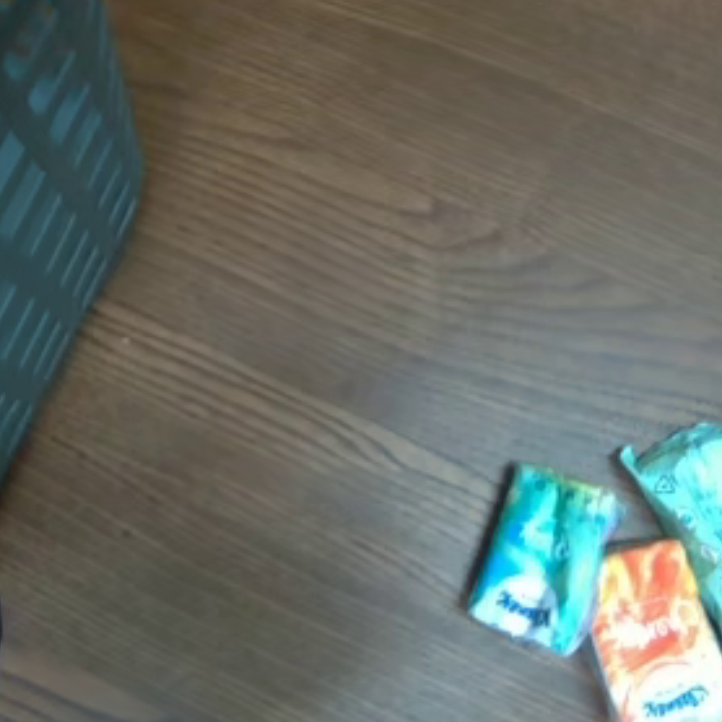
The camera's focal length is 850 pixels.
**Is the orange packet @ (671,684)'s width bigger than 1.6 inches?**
yes

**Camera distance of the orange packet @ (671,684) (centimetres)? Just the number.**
37.2

